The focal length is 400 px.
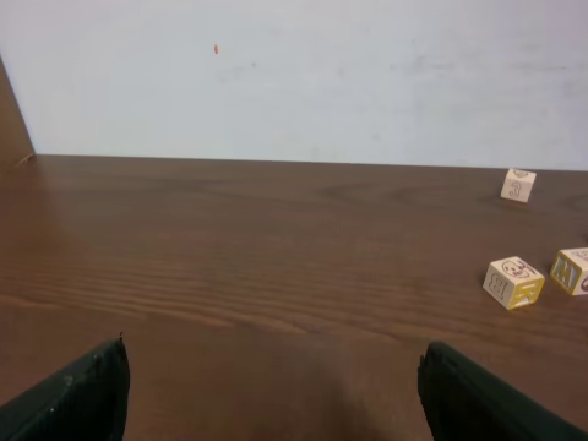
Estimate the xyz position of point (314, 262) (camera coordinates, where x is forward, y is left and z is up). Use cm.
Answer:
(40.0, -1.9, -4.2)

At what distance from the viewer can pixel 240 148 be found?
61.8 centimetres

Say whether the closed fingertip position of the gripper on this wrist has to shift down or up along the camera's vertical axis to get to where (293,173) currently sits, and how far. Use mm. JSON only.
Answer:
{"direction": "up", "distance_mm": 102}

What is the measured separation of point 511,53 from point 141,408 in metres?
0.56

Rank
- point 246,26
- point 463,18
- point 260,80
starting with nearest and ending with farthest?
point 463,18 → point 246,26 → point 260,80

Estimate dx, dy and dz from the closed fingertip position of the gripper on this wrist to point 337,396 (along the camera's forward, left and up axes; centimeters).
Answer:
(17.6, -3.5, -8.6)

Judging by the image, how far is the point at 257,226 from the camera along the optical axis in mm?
459

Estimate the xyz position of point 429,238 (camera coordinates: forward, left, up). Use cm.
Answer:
(43.4, -14.4, -1.9)

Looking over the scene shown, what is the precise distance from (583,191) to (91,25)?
0.70 metres

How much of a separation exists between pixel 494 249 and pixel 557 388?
0.539 ft

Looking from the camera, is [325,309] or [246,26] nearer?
[325,309]

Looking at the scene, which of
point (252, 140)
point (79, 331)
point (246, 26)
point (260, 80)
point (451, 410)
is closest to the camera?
point (451, 410)

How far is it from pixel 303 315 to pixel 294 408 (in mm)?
86

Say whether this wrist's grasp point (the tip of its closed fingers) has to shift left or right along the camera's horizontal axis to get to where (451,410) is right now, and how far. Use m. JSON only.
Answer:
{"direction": "right", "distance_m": 0.037}

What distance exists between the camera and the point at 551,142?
55.4cm

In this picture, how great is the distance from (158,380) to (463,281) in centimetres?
27.5

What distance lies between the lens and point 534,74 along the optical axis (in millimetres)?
514

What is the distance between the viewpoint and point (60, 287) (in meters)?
0.37

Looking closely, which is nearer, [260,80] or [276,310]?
[276,310]

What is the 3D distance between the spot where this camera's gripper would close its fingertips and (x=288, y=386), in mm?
200

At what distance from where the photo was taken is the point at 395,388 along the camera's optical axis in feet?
0.91

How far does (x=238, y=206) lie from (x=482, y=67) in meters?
0.36

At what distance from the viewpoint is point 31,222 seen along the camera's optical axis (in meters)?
0.48

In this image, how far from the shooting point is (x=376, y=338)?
0.32 m

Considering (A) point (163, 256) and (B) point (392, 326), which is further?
(A) point (163, 256)

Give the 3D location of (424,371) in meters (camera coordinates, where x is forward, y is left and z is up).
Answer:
(0.095, -0.031, -0.036)

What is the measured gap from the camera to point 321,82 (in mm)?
552
